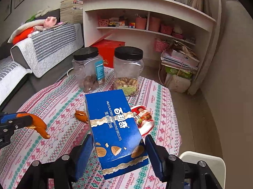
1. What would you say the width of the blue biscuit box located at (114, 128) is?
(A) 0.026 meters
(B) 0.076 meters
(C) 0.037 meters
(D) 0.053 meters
D
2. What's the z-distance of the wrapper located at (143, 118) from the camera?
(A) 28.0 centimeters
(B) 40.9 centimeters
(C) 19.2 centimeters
A
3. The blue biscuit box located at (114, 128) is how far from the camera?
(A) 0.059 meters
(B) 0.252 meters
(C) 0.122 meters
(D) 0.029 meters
C
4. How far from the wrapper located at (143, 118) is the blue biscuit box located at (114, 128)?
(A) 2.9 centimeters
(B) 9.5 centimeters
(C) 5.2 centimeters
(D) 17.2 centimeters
D
